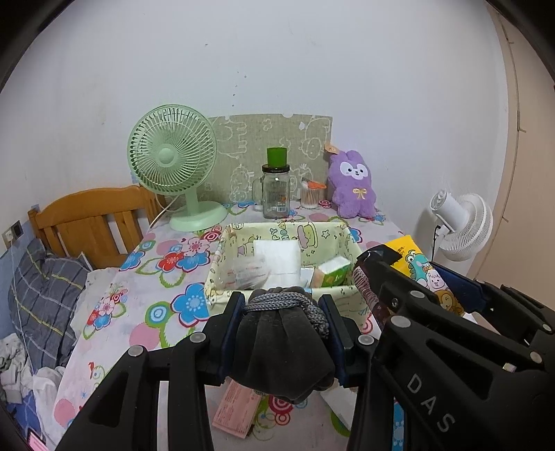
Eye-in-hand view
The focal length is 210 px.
[request] Is the purple plush rabbit @ (352, 183) nearer than 1.2 m to the camera or not?
[reply] yes
[request] Is the pink paper @ (236, 406) nearer than 0.14 m to the camera or not?
[reply] no
[request] Is the cotton-swab cup @ (310, 195) nearer than 1.4 m to the camera or not?
[reply] yes
[request] Is the green desk fan @ (173, 162) nearer than 0.5 m to the camera or not?
[reply] yes
[request] Is the dark grey drawstring pouch @ (277, 350) nearer than 0.11 m to the camera or not?
[reply] yes
[request] Is the green cap @ (277, 156) nearer than 1 m to the camera or not?
[reply] yes
[request] From the camera's point of view, how much farther is the pale yellow fabric basket @ (239, 232) than the green-and-white pack @ (331, 272)?
[reply] 0.071 m
